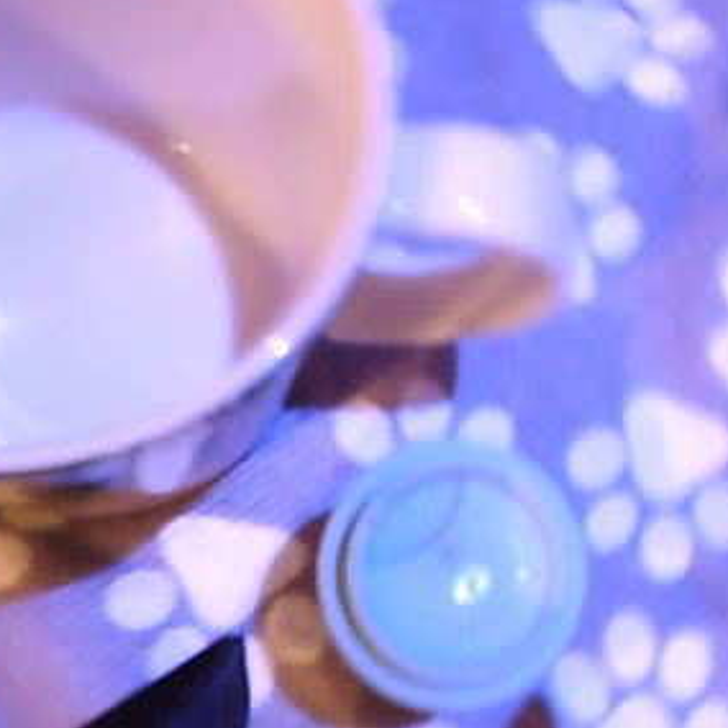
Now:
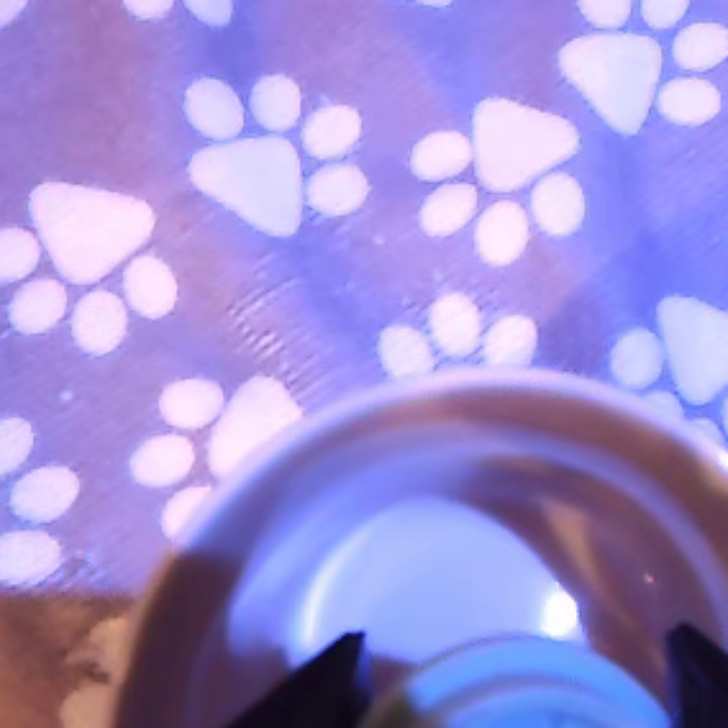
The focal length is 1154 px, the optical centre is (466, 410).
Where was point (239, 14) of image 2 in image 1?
out of view
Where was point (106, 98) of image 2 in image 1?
out of view
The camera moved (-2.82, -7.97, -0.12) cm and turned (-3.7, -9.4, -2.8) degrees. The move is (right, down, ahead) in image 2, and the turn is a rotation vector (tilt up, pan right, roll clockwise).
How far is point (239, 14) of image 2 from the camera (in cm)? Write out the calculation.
In image 1: out of view, so can't triangulate
Depth by eye ≈ 21.5 cm
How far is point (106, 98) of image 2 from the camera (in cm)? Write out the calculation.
In image 1: out of view, so can't triangulate
Depth by eye ≈ 21.2 cm
